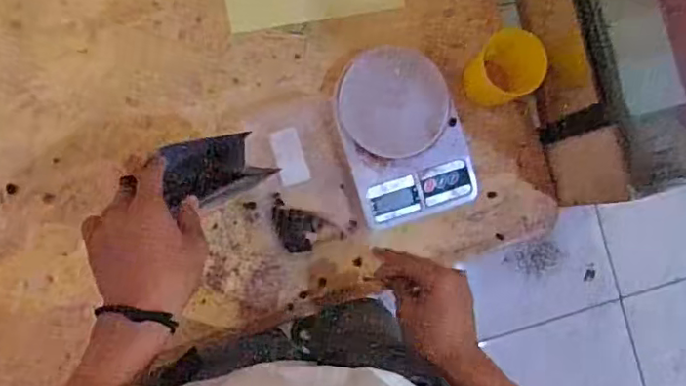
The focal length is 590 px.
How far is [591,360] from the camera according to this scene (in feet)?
4.957

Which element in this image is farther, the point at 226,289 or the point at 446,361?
the point at 226,289

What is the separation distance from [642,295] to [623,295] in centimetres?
4.9

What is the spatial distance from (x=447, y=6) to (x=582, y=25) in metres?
0.191

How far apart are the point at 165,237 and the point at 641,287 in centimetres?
136.5

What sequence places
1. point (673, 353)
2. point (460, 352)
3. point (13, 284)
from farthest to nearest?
point (673, 353) > point (13, 284) > point (460, 352)

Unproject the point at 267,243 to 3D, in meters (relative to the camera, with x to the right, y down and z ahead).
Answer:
(-0.086, 0.058, 0.672)

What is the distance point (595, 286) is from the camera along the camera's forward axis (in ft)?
4.876

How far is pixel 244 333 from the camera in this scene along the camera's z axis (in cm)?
67.2

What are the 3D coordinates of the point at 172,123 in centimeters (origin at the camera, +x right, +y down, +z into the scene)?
(-19.4, -7.9, 67.2)

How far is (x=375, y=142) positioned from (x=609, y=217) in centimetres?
101.0

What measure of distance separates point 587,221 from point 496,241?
2.869 ft

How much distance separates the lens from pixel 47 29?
66.7cm

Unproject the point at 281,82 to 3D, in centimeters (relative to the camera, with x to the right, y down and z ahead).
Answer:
(-7.2, -12.9, 68.8)

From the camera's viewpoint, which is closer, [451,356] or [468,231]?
[451,356]

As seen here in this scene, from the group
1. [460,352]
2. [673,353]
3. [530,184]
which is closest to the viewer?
[460,352]

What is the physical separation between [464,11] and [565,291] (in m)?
1.011

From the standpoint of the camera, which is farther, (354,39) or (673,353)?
(673,353)

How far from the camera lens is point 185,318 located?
0.662 m

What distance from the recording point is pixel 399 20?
2.393 ft

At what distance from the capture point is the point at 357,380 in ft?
1.294

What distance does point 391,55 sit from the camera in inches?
26.60

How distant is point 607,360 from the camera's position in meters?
1.497
